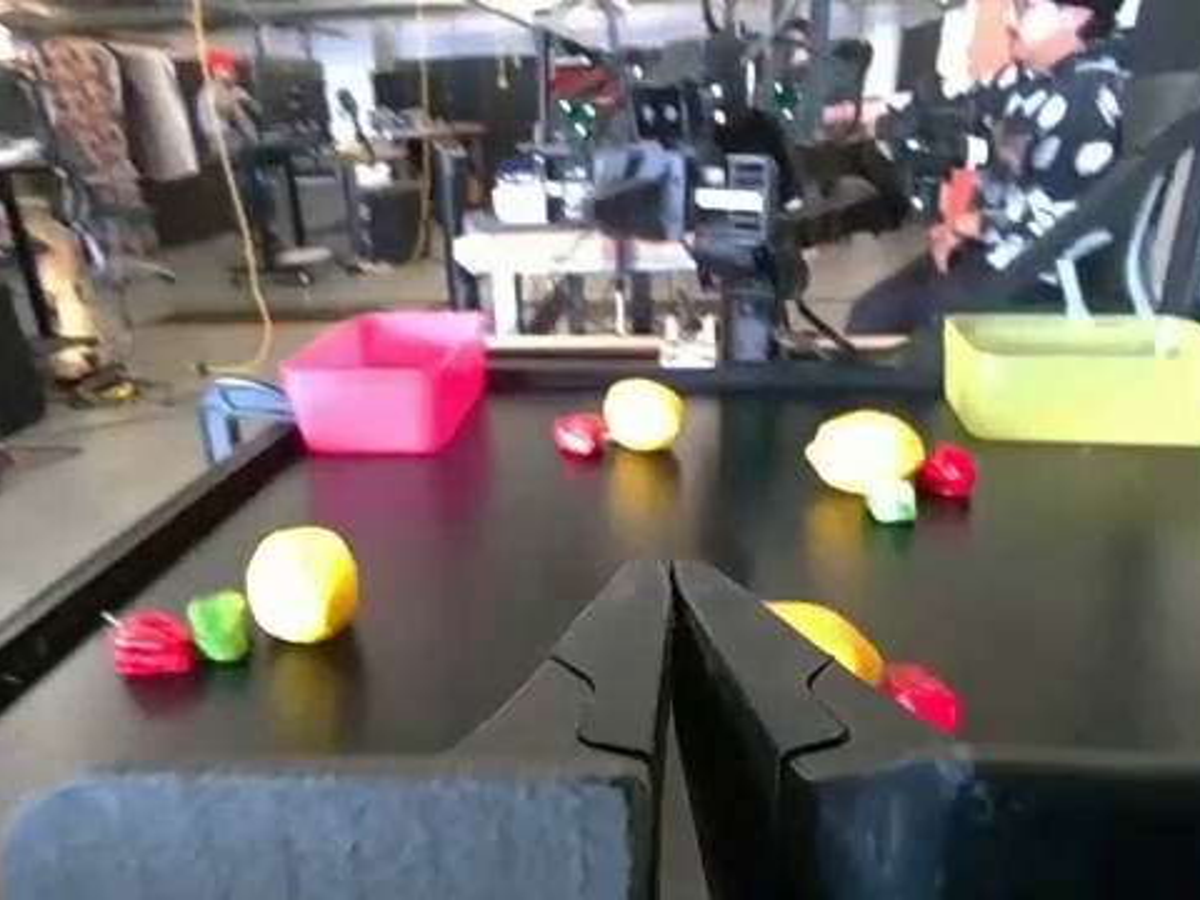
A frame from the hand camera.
Would a camera move just long enough to touch the small green plastic pepper at pixel x=221, y=626 be too short to touch the lemon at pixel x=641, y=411? yes
A bar sliding in from the right side of the image would reach which one last, the small red pepper at pixel x=948, y=473 or the yellow lemon-like fruit at pixel x=303, y=563? the yellow lemon-like fruit
From the camera's angle, does the small red pepper at pixel x=948, y=473 head right if it's pushed at the small green plastic pepper at pixel x=221, y=626? no
If this photo were mirrored left-to-right, would the small green plastic pepper at pixel x=221, y=626 then appear to the right of the lemon? yes
Pulled directly away from the camera, would the lemon lead the way ahead of the small green plastic pepper at pixel x=221, y=626? yes
From the camera's view, can you rule out the yellow lemon-like fruit at pixel x=303, y=563 being to the left of the lemon? no
